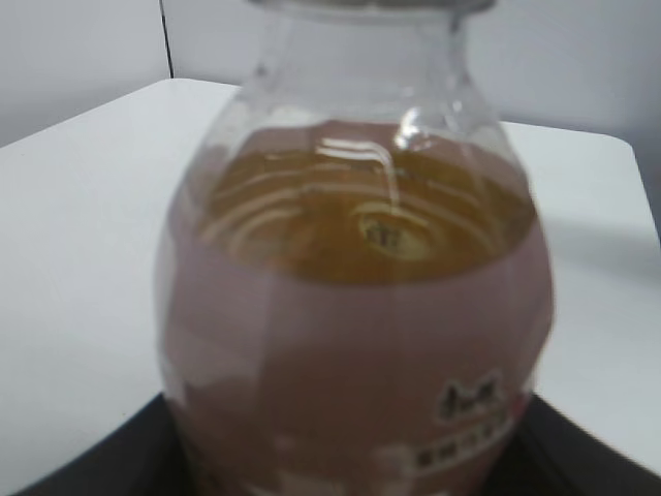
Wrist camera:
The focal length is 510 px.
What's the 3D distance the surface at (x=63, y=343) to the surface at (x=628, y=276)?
~30.2 cm

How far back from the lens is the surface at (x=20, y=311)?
~25.8 cm

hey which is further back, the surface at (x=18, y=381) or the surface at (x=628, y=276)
The surface at (x=628, y=276)

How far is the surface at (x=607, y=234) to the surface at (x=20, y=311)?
~34.4 cm

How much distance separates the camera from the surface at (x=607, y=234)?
~32.9 cm

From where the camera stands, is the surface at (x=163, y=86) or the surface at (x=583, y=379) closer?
The surface at (x=583, y=379)

